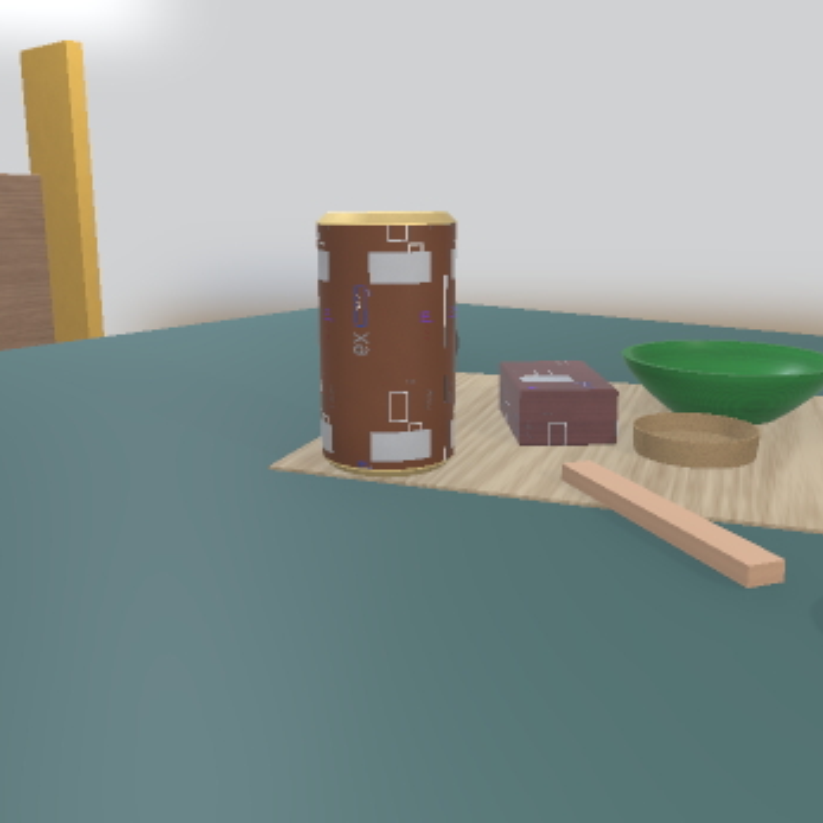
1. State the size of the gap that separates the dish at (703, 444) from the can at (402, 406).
9.3 cm
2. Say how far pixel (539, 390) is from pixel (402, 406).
9.1 cm
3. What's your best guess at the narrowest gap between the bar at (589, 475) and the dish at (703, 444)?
4.3 cm
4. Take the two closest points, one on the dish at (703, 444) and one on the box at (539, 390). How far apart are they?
0.8 cm
